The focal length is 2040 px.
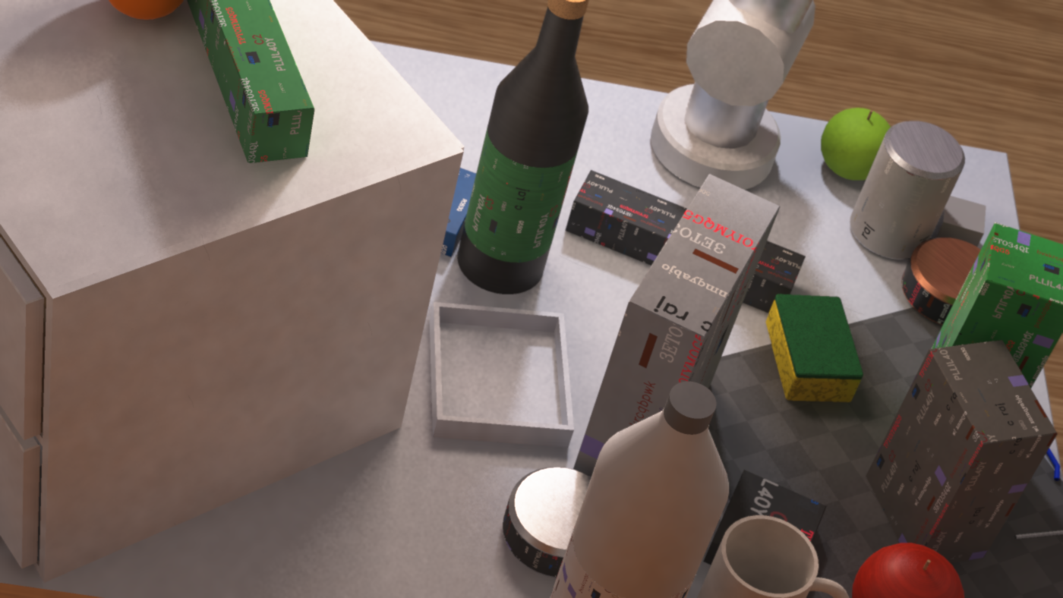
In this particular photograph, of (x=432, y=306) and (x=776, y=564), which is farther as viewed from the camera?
(x=432, y=306)

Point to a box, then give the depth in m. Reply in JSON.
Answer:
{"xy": [960, 450], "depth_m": 1.527}

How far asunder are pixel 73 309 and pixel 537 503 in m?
0.430

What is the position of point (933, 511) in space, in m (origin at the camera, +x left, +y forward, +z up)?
(-0.310, 1.574, -0.164)

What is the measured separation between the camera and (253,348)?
1409mm

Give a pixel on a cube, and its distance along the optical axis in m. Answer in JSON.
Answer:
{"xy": [961, 221], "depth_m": 1.850}

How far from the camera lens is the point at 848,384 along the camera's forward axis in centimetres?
170.2

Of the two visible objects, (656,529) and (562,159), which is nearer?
(656,529)

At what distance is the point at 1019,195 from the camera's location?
3.330 metres

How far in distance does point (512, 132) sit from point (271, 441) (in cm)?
31.1

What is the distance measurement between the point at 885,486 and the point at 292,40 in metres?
0.596

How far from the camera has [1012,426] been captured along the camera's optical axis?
1516 mm

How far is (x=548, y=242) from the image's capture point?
5.611 feet

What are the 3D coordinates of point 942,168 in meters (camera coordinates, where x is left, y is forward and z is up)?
(-0.359, 1.782, 0.114)

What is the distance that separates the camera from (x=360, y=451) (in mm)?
1589

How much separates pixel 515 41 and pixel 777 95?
0.444m

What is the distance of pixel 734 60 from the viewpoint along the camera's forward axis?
1.772 meters

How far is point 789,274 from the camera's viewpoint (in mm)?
1760

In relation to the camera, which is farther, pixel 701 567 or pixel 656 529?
pixel 701 567
